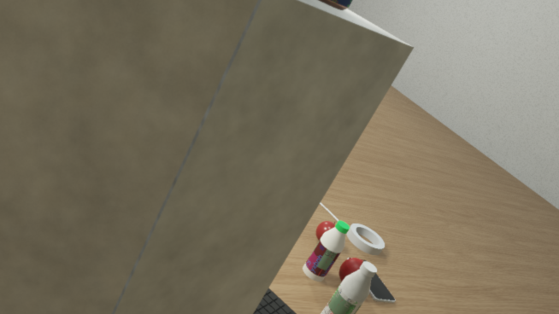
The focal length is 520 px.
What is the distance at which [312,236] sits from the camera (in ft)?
4.457

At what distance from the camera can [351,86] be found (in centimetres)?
47.8

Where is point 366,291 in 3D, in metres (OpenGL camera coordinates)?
(0.165, -0.256, -0.998)

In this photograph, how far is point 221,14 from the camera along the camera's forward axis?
0.345 metres

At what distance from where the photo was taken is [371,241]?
150.2 centimetres

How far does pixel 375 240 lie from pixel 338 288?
0.496m

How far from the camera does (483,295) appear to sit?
1.548 meters

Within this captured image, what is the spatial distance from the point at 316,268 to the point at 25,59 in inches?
36.32

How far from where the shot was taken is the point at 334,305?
101.8cm

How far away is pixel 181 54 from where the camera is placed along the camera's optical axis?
0.354 m

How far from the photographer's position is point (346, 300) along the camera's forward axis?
3.286 feet

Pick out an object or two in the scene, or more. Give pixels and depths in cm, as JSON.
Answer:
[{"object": "bottle", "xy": [326, 252], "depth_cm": 115.4}]

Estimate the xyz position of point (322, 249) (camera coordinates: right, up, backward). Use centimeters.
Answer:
(9.5, -20.6, -115.8)
